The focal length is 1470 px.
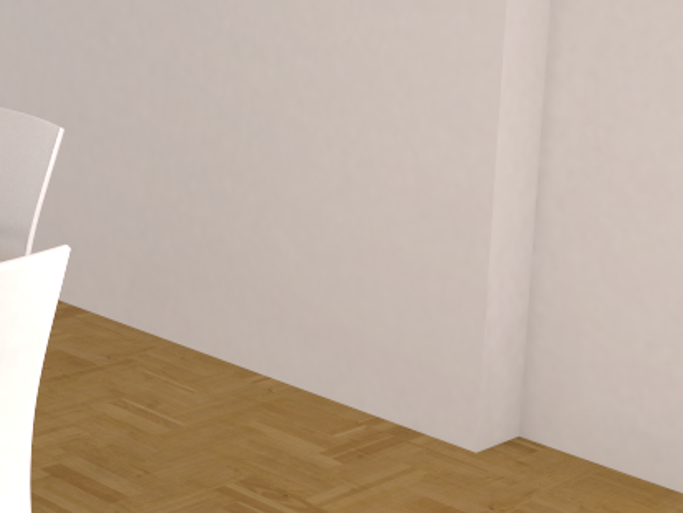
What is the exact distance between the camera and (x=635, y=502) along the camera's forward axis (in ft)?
11.6

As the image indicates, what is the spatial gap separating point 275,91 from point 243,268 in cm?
55

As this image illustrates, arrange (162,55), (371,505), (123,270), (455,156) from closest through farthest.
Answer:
(371,505)
(455,156)
(162,55)
(123,270)

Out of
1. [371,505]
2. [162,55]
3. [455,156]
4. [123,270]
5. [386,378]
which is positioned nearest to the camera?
[371,505]

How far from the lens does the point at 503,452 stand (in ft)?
12.5

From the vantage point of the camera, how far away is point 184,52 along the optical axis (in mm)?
4382

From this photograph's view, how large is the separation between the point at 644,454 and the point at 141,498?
1232 millimetres

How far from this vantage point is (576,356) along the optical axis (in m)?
3.76

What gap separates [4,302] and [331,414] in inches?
88.7

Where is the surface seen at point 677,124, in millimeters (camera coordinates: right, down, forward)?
(801, -313, 3449)

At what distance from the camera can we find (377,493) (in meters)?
3.52

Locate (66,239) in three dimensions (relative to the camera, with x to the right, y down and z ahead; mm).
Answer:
(-907, -60, 4925)

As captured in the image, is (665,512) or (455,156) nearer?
(665,512)

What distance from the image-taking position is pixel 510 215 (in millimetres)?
3706

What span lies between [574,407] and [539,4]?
1.04m

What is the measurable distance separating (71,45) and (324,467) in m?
1.83

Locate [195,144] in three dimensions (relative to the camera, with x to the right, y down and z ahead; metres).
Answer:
(-0.43, -0.34, 4.40)

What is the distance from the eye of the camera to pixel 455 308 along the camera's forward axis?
12.4 feet

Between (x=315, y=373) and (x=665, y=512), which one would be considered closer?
(x=665, y=512)

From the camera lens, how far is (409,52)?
3766 millimetres

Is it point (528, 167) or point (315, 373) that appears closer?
point (528, 167)

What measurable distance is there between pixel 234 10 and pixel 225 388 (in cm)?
108

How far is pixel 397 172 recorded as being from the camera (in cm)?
385
